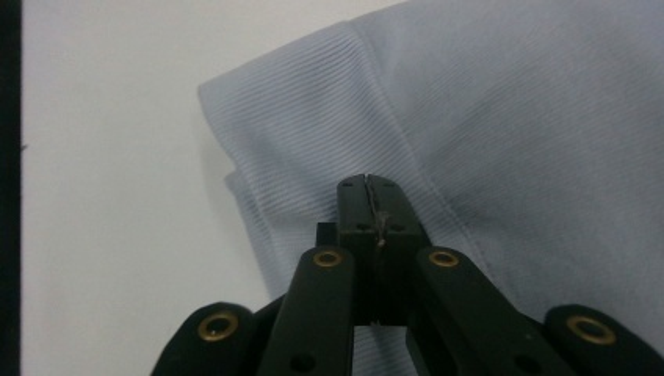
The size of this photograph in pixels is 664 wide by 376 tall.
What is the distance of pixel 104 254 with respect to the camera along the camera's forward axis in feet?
0.40

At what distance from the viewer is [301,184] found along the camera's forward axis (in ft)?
0.34

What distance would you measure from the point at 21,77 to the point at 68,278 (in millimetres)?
103

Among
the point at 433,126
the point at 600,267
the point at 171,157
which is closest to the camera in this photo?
the point at 600,267

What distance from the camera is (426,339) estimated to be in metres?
0.07

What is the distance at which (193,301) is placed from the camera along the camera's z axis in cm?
11.5

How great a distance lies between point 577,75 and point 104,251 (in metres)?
0.17

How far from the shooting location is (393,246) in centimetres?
7.7

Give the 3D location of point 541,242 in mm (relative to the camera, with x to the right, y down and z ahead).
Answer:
(59, 15, 95)

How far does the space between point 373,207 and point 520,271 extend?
0.05 meters

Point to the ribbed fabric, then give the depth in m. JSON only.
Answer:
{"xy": [508, 118], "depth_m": 0.104}

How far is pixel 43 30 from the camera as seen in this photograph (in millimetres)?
167

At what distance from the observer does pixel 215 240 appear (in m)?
0.12

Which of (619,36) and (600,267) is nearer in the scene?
(600,267)

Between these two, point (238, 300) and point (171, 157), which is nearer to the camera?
point (238, 300)

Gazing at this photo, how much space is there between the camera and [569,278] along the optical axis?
0.300ft

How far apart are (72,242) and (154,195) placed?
0.03 m

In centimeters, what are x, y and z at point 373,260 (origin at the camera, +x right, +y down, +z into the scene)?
(1.0, 1.7, 7.9)
